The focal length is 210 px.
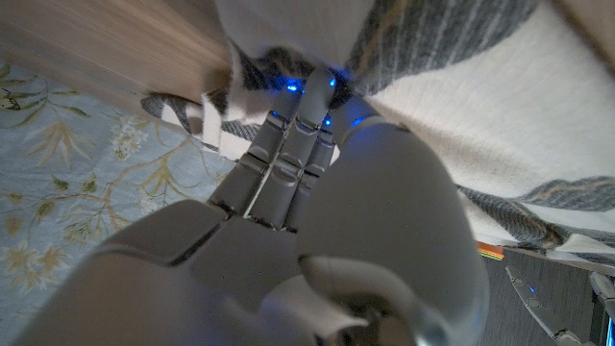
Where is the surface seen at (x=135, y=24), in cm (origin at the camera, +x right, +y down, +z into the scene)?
(-12.1, -9.9, 14.7)

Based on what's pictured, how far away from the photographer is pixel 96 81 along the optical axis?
0.335 meters

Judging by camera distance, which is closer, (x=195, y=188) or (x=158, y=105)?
(x=158, y=105)

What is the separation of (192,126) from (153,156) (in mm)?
387

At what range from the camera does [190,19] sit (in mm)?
124

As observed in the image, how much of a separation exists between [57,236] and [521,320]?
2.416m

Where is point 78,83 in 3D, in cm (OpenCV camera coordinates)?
(-43.1, -16.6, 39.4)

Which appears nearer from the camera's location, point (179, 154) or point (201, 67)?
point (201, 67)

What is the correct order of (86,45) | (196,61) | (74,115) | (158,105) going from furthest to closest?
(74,115)
(158,105)
(86,45)
(196,61)

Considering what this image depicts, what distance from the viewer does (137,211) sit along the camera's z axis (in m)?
0.551

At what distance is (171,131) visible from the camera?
580 mm

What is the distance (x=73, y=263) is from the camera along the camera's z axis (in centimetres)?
50.0

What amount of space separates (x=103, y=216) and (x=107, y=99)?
0.854 ft

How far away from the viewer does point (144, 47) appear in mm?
174

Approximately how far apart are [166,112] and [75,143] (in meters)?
0.401

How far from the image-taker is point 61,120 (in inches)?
19.16

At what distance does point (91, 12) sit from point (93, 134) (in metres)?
0.515

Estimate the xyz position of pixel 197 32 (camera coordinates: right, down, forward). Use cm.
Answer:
(-7.1, -8.6, 13.4)

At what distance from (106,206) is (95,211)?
2.3 cm

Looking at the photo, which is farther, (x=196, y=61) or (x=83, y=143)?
(x=83, y=143)

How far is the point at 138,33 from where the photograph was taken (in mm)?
157

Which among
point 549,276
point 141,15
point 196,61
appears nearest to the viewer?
point 141,15

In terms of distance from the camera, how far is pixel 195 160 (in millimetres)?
609
